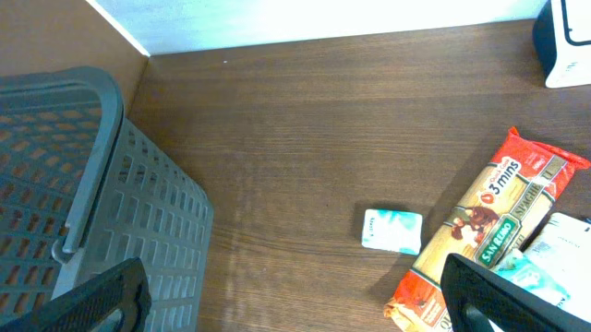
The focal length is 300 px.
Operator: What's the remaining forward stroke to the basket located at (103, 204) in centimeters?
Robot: about 13.3 cm
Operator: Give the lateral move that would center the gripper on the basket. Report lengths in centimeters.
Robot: left by 15.7 cm
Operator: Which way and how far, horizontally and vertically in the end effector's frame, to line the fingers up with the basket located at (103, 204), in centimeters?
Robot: left by 15.7 cm; down by 6.2 cm
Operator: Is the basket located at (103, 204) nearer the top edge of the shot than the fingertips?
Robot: yes
